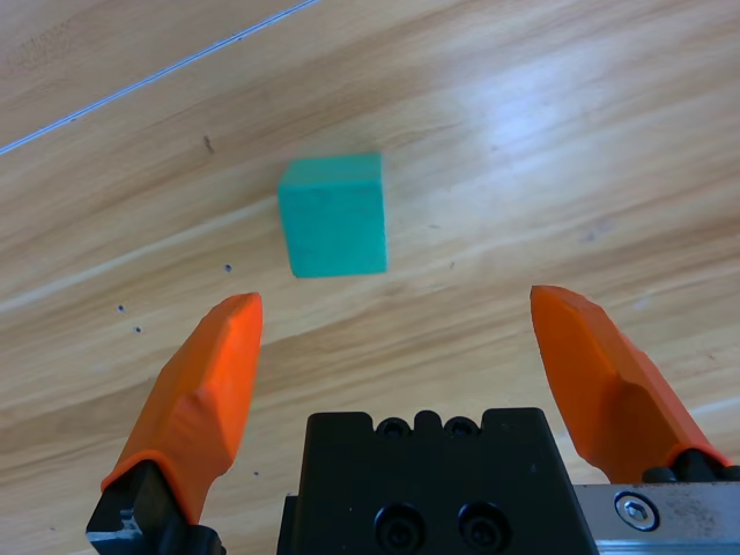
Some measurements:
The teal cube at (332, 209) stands 4 cm high.
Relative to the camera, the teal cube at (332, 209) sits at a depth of 17 cm.
